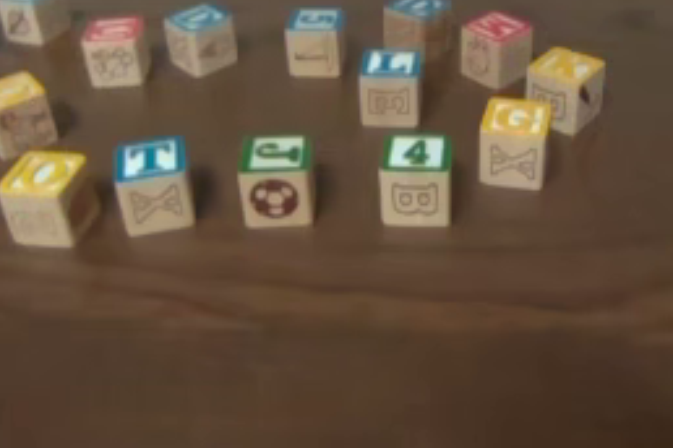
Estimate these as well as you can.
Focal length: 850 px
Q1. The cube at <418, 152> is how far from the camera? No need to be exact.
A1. 0.37m

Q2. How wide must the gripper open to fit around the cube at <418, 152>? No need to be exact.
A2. 0.03m

